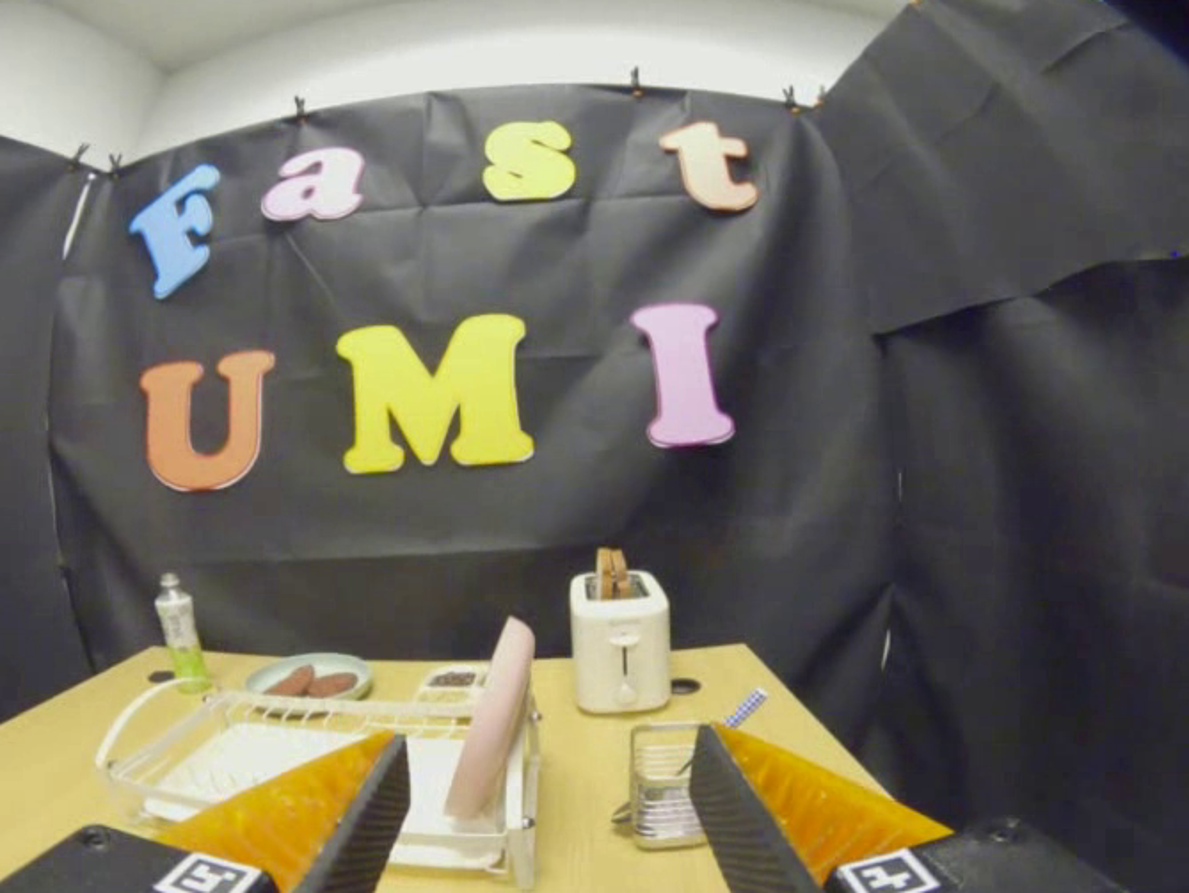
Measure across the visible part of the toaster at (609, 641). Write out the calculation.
Actual size ≈ 12.0 cm
Opposite edges: (570, 643), (668, 639)
Size in pixels = sqrt((668 - 570)^2 + (643 - 639)^2) = 98 px
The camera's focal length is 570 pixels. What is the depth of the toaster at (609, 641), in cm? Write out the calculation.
Depth = focal length * actual size / size in pixels = 570 * 12.0 / 98 = 69.8 cm
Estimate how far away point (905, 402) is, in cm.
93.9
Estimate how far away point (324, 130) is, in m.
0.92
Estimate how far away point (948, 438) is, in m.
0.83
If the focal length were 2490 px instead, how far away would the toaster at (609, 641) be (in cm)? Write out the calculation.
Depth = focal length * actual size / size in pixels = 2490 * 12.0 / 98 = 304.9 cm
